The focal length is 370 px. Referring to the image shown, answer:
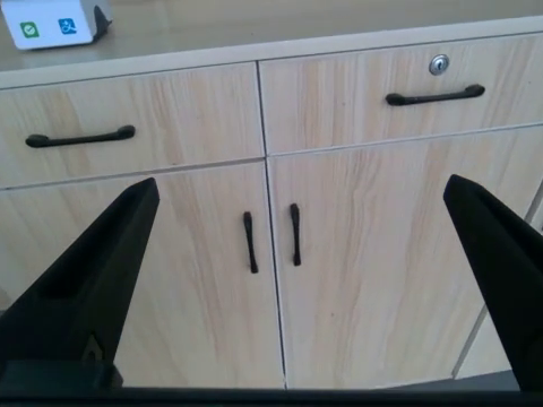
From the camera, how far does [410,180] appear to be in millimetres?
595

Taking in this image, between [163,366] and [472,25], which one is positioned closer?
[472,25]

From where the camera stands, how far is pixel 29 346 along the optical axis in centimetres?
6.3

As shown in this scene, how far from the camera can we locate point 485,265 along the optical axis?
9.8cm

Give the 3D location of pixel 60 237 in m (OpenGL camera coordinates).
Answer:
(-0.319, -0.052, -0.560)

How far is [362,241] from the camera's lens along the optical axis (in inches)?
26.16

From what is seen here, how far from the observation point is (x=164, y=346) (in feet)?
2.550

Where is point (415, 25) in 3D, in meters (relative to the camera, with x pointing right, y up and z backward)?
(0.175, 0.216, -0.446)

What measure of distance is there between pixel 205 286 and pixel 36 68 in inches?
16.60

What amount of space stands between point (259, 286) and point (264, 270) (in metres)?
0.043

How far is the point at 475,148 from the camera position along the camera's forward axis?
57.4 centimetres

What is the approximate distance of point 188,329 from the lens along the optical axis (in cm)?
74.8

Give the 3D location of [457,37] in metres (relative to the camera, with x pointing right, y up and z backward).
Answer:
(0.226, 0.202, -0.446)

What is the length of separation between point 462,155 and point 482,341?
59.5 centimetres

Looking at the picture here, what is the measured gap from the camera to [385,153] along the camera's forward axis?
549 millimetres

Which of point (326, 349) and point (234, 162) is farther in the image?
point (326, 349)

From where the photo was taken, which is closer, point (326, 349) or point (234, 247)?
point (234, 247)

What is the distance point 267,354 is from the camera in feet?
2.785

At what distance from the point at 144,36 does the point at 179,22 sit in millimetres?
79

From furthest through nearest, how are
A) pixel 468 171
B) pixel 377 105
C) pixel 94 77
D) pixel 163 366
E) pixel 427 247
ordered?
pixel 163 366
pixel 427 247
pixel 468 171
pixel 377 105
pixel 94 77

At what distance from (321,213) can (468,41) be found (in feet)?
1.020

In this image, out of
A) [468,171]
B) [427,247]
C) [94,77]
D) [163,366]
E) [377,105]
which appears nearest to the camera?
[94,77]

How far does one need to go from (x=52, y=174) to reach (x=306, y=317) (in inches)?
21.50
